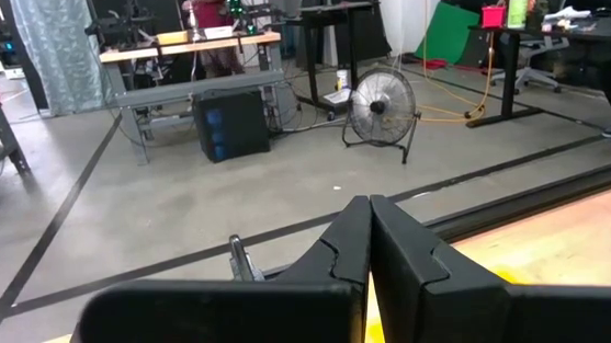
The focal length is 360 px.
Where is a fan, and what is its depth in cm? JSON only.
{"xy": [382, 113], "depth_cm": 232.2}
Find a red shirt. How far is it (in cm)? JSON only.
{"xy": [202, 9], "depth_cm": 283.1}
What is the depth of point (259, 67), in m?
3.020
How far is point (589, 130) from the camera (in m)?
2.501
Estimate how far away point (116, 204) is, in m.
2.124
